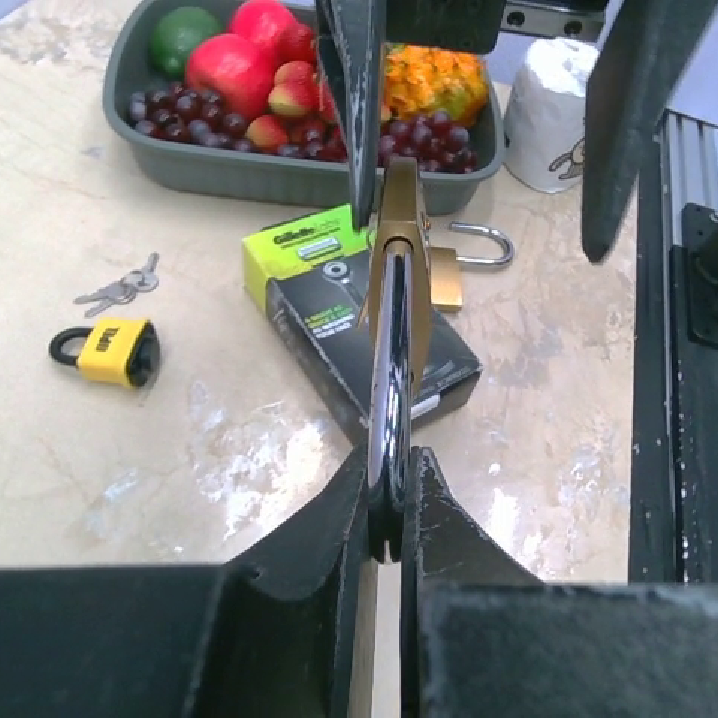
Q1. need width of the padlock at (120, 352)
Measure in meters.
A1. around 0.045 meters

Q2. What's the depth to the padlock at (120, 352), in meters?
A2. around 0.388 meters

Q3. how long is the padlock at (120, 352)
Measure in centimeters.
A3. around 7.1 centimeters

